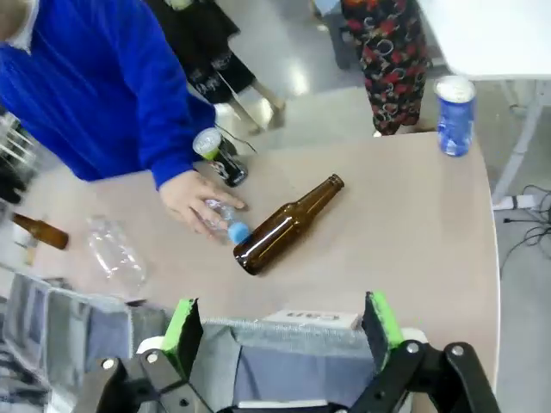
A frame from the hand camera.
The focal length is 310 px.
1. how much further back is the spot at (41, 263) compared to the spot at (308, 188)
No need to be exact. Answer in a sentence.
The gap is 27 centimetres.
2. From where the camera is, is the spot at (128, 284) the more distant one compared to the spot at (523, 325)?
no
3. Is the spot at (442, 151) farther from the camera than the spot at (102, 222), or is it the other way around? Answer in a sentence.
The spot at (102, 222) sits farther back.
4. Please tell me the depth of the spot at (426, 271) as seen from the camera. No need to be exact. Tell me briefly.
38 centimetres or so.
